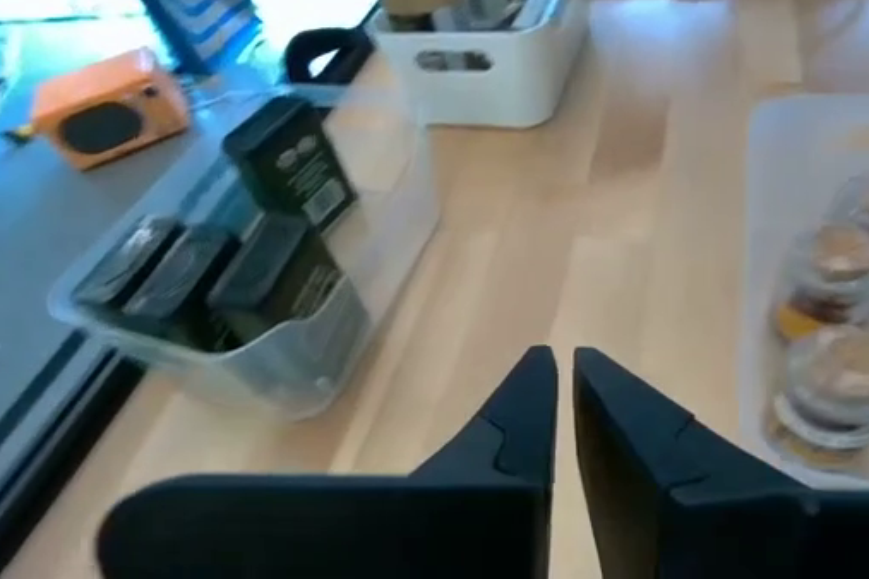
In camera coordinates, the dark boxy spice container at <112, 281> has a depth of 10.5in.
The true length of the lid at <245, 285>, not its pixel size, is 2.1in.
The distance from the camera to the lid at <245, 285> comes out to 9.8in.
